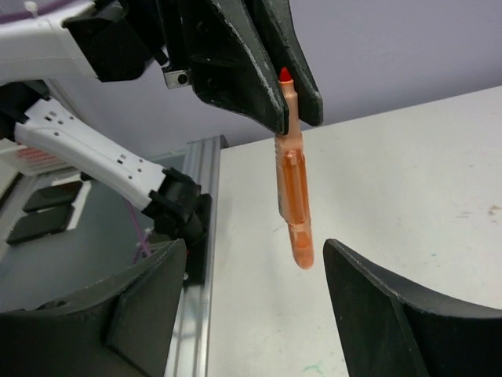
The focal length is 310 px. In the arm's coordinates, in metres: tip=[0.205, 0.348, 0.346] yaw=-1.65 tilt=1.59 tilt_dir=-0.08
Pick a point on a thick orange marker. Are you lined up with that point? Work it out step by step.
Thick orange marker: pixel (292, 188)
Spot straight below the gripper: (313, 372)
Gap right in the image: about 0.021 m, after correcting for the viewing angle (in raw pixels, the point is left of the landing spot)
Gap up in the image: about 0.016 m
Image right, in the arm's axes = (cos(yaw), sin(yaw)) = (cos(-1.65), sin(-1.65)) = (-0.079, -0.997)
Image up, in the arm's axes = (-sin(yaw), cos(yaw)) = (0.997, -0.079)
Move = gap right * image right + gap up * image up = 0.021 * (-0.079, -0.997) + 0.016 * (0.997, -0.079) = (0.014, -0.022) m
New position = tip + move = (0.205, 0.348) + (0.014, -0.022) = (0.219, 0.326) m
Distance to move = sqrt(0.014^2 + (-0.022)^2) = 0.026 m
Lined up (within 0.02 m)? 0.026 >= 0.02, so no
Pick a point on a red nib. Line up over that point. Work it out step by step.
Red nib: pixel (284, 75)
Spot straight below the gripper: (313, 372)
Gap right in the image: about 0.025 m, after correcting for the viewing angle (in raw pixels, the point is left of the landing spot)
Gap up in the image: about 0.045 m
Image right, in the arm's axes = (cos(yaw), sin(yaw)) = (cos(-1.65), sin(-1.65)) = (-0.079, -0.997)
Image up, in the arm's axes = (-sin(yaw), cos(yaw)) = (0.997, -0.079)
Move = gap right * image right + gap up * image up = 0.025 * (-0.079, -0.997) + 0.045 * (0.997, -0.079) = (0.043, -0.028) m
New position = tip + move = (0.205, 0.348) + (0.043, -0.028) = (0.248, 0.320) m
Distance to move = sqrt(0.043^2 + (-0.028)^2) = 0.051 m
Lined up before moving (within 0.02 m)? 0.051 >= 0.02, so no
